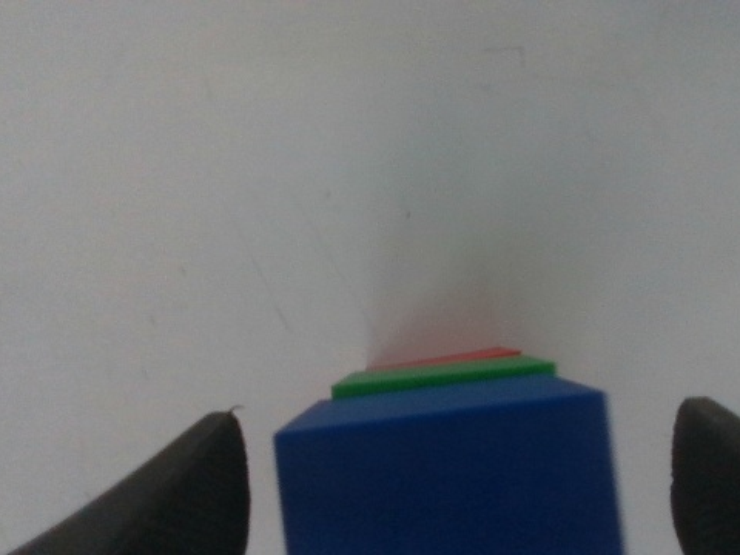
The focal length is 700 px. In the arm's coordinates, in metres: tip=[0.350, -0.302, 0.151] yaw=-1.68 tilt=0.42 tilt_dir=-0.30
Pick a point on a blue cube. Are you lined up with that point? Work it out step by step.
Blue cube: pixel (460, 469)
Spot straight below the gripper: (456, 451)
Offset right in the image ≈ 0.000 m
Offset up in the image ≈ -0.003 m
Image right, in the arm's axes = (cos(yaw), sin(yaw)) = (cos(-1.68), sin(-1.68)) = (-0.109, -0.994)
Image up, in the arm's axes = (-sin(yaw), cos(yaw)) = (0.994, -0.109)
Move = offset right × image right + offset up × image up = 0.000 × (-0.109, -0.994) + (-0.003) × (0.994, -0.109) = (-0.003, 0.000) m
Goal = tip + move = (0.350, -0.302) + (-0.003, 0.000) = (0.347, -0.302) m
Length of the move = √((-0.003)² + 0.000²) = 0.003 m
Lined up (within 0.02 m)? 0.003 < 0.02, so yes
